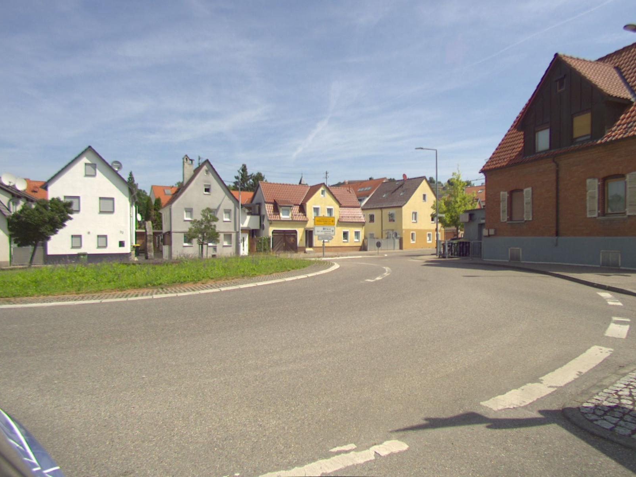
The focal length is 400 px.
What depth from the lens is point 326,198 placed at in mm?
44326

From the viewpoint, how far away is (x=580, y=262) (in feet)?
51.5

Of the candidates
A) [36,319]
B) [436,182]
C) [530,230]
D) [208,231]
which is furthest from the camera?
[208,231]

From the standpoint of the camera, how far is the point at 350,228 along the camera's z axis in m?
46.1

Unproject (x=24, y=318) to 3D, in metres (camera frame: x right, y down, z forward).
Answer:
(-5.06, 1.34, 7.07)

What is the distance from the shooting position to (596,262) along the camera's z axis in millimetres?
15004

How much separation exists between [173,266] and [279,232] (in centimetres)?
2908

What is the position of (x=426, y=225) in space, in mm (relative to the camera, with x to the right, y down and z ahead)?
(14351, -1597, 51851)

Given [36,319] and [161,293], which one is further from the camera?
[161,293]

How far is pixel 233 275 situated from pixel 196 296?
2.74 m

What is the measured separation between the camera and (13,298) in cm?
900

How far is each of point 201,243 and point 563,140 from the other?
83.5 ft

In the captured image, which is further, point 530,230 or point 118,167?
point 118,167

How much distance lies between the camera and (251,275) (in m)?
11.7

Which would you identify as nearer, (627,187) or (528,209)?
(627,187)

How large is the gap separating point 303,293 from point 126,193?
29.6 metres

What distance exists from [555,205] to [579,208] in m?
1.24

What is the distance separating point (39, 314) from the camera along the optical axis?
24.5 feet

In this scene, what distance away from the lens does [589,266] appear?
1388 centimetres

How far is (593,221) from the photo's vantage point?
15195 mm

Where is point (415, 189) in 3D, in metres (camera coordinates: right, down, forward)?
(12.50, -6.09, 50.36)

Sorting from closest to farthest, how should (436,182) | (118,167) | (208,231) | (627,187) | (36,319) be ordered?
(36,319) → (627,187) → (436,182) → (208,231) → (118,167)

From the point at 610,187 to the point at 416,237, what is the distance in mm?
35689
